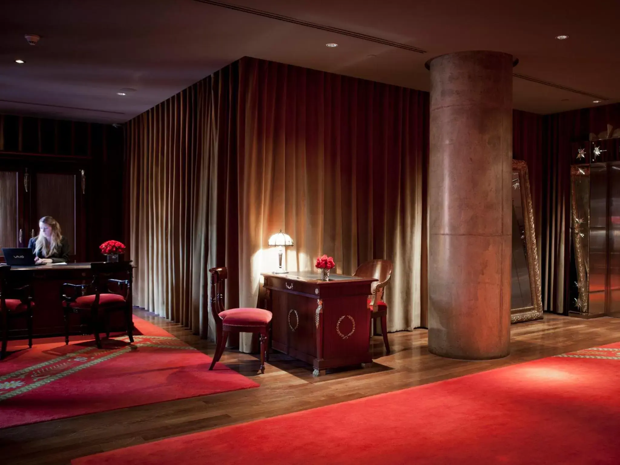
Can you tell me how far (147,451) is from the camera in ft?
11.5

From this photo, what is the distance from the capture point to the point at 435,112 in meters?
6.20

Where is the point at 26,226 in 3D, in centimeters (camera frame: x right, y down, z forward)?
(-487, -10, 973)

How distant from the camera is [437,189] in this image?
6188 millimetres

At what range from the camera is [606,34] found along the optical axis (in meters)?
5.38

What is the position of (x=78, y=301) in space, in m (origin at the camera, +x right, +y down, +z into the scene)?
(-2.62, 0.79, 6.39)

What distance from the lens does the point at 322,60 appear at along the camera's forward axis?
6.36 meters

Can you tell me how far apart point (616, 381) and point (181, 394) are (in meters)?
3.88

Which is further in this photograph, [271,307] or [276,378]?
[271,307]

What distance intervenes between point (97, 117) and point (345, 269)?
5433 millimetres

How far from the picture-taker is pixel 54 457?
3.45 m

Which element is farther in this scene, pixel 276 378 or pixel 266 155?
pixel 266 155

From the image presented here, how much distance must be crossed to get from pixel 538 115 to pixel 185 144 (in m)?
5.84

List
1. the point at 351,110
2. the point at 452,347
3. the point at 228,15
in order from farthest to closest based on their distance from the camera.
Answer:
the point at 351,110 > the point at 452,347 > the point at 228,15

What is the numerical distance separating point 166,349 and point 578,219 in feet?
22.0

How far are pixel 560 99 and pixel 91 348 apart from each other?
7181mm

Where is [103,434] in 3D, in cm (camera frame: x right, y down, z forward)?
(-139, 136, 382)

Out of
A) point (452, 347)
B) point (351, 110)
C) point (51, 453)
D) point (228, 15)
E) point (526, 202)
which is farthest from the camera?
point (526, 202)

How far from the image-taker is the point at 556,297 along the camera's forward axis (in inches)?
369

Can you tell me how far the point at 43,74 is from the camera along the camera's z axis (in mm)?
6969

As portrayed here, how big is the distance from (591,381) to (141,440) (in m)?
3.94

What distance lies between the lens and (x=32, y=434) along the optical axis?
382 cm

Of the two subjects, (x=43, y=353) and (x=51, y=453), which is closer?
(x=51, y=453)
